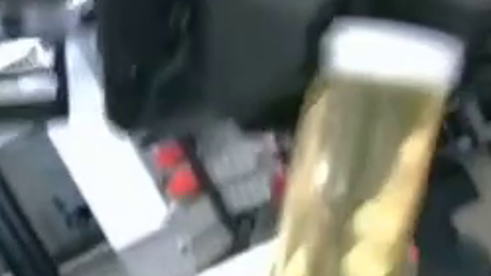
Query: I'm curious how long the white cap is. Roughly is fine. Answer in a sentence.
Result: It measures roughly 1 inch.
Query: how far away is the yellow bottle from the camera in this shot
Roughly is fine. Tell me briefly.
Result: About 4 inches.
